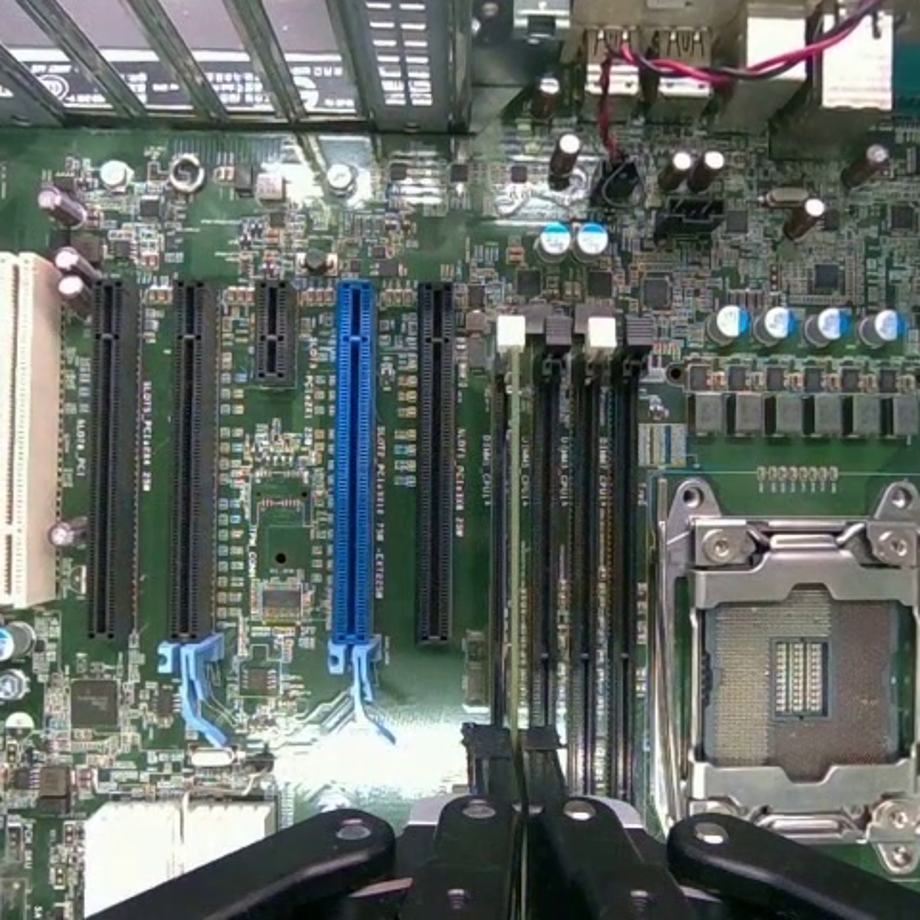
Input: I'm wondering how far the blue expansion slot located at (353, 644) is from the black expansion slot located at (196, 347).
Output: 8.4 cm
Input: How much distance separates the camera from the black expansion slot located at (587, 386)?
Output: 19.5 cm
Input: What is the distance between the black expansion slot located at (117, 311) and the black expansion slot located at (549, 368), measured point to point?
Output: 10.9 cm
